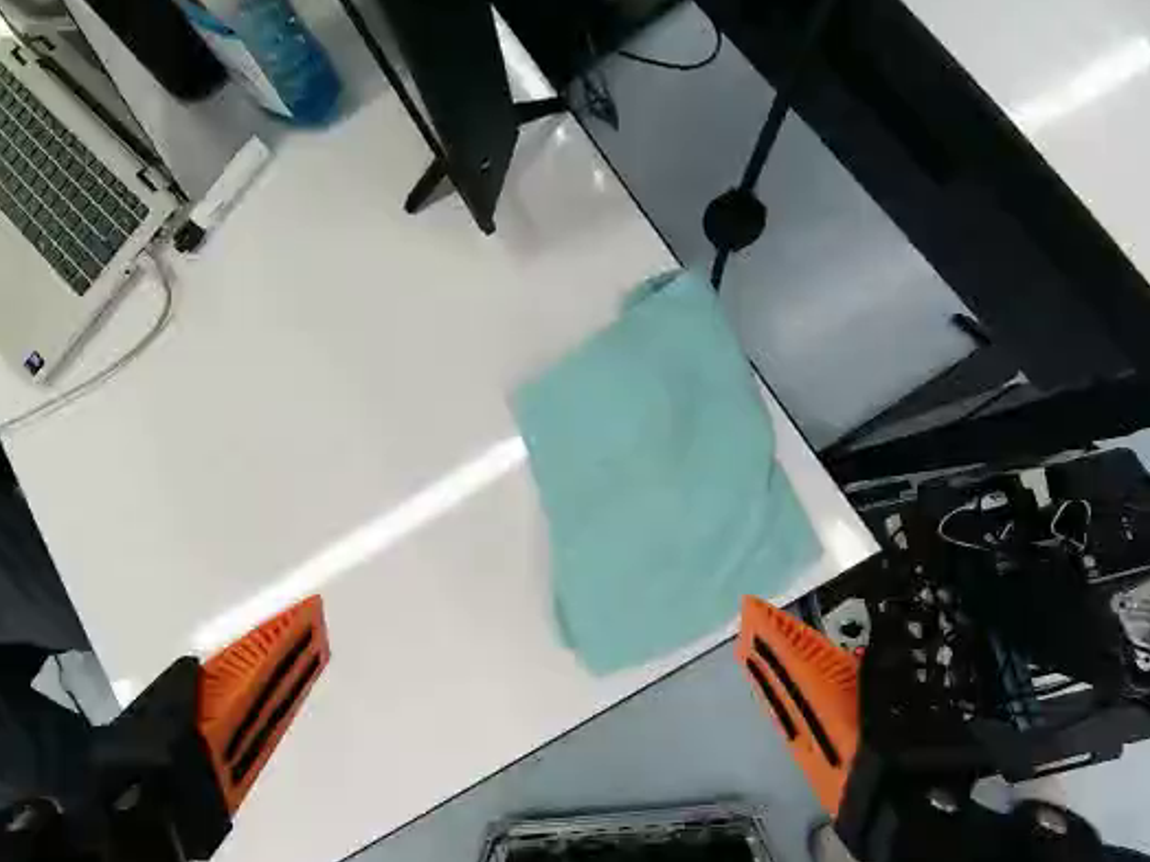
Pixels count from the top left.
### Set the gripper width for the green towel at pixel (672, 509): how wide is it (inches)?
about 6.6 in

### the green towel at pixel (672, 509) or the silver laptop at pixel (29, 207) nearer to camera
the green towel

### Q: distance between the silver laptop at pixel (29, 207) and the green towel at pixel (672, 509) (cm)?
about 64.2 cm

